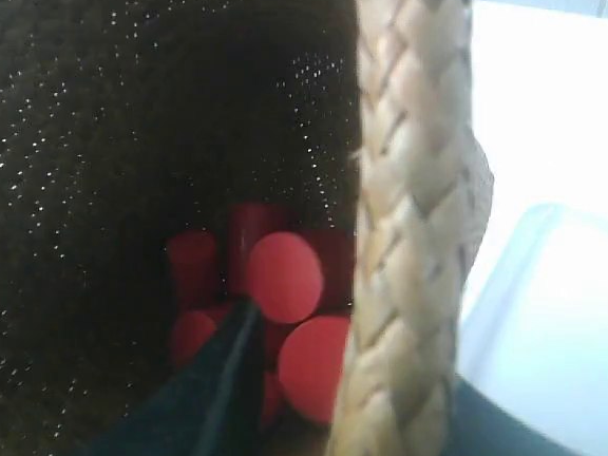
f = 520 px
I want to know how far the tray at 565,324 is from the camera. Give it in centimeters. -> 36.4cm.
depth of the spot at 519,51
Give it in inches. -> Its depth is about 21.3in.
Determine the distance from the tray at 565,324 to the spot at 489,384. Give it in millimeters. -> It's about 70mm.
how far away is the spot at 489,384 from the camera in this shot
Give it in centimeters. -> I'd estimate 35.1cm.
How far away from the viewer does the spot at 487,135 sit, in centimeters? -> I'd say 47.6cm.
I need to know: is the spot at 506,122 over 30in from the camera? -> no
